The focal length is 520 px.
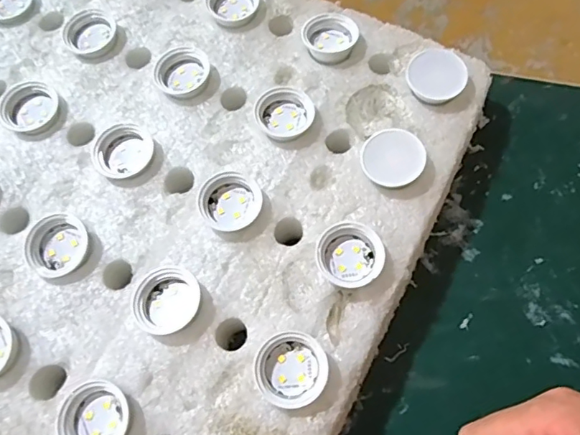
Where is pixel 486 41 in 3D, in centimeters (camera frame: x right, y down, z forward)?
(48.9, -43.9, 128.0)

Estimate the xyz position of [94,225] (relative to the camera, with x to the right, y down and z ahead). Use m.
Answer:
(-0.108, 0.005, 0.293)

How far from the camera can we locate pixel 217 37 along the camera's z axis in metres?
0.34

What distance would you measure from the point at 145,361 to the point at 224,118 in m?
0.14

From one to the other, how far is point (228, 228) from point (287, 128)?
0.227 feet

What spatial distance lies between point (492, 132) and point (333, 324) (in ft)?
0.56

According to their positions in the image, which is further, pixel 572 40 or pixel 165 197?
pixel 572 40

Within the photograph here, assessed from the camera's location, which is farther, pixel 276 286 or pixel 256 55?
pixel 256 55

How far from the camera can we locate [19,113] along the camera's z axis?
325 millimetres

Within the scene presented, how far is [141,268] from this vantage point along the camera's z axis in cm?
28.0

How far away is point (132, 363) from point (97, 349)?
2.1cm

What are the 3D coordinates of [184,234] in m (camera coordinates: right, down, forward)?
(-0.057, 0.009, 0.285)

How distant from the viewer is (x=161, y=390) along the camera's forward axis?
0.25m

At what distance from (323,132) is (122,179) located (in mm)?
118

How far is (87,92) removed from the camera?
12.92 inches

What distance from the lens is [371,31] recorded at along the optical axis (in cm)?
32.7

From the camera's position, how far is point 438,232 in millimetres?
311

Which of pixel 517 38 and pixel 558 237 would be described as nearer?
pixel 558 237

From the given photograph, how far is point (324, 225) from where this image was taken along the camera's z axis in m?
0.28

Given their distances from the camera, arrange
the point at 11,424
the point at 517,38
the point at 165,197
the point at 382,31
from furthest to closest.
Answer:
the point at 517,38, the point at 382,31, the point at 165,197, the point at 11,424

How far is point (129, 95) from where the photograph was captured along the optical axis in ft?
1.06

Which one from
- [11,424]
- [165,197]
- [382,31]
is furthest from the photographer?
[382,31]

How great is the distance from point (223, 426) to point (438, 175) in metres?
0.17
